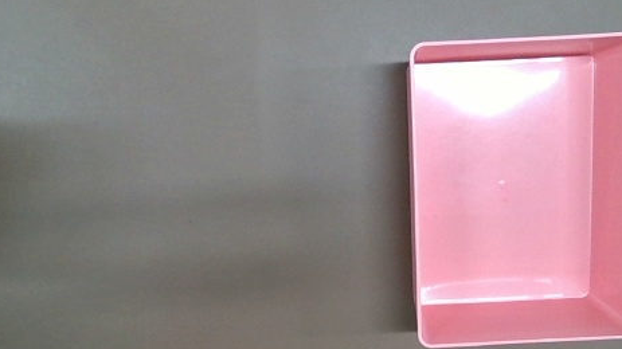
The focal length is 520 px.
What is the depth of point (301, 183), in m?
0.641
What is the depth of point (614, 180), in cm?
58.9
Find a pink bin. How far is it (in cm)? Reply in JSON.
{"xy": [531, 126], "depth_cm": 62.3}
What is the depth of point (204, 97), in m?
0.628
